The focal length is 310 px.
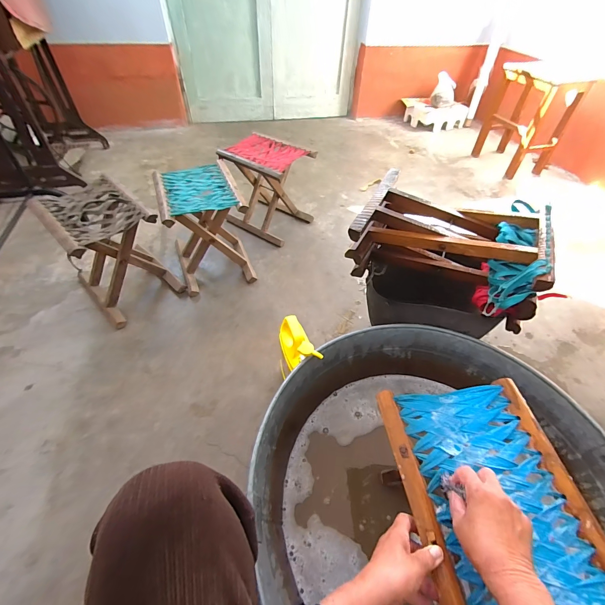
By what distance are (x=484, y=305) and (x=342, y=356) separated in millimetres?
319

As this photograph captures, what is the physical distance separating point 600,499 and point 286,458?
0.584m

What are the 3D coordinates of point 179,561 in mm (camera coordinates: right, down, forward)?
(-105, 222, 268)

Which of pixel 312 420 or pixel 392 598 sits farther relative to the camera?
pixel 312 420

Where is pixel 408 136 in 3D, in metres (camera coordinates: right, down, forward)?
(0.730, -1.143, 2.149)

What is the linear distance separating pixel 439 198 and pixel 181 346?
1363 mm

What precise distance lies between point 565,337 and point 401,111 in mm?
2008

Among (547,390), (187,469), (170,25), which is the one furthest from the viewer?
(170,25)

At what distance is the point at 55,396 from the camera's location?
87.1cm

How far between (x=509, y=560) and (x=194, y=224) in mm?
976

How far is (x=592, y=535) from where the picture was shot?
40.6 centimetres

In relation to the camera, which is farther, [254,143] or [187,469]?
[254,143]

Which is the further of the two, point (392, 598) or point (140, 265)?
point (140, 265)

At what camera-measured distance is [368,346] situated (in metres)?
0.751

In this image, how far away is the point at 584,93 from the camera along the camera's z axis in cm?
154.8

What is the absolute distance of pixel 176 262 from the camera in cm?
119.0

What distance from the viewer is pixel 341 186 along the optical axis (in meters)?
1.595

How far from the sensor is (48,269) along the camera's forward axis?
3.761 ft

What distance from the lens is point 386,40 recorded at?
212.6cm

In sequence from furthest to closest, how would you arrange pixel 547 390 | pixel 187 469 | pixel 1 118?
pixel 1 118
pixel 547 390
pixel 187 469

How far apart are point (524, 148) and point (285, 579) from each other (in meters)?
2.045

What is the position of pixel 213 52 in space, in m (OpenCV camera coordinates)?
(-0.531, -1.485, 1.859)

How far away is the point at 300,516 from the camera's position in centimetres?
60.5
